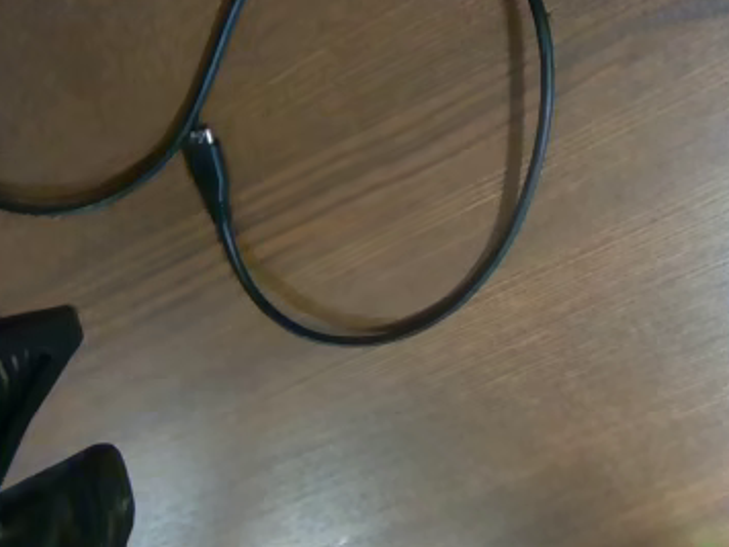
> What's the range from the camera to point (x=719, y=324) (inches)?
12.3 inches
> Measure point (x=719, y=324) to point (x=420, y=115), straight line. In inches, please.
7.1 inches
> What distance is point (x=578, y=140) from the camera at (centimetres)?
29.4 centimetres
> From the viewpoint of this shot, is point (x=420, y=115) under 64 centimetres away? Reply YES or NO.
YES
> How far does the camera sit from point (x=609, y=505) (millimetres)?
366 millimetres
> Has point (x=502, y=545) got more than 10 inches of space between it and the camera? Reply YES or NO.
YES
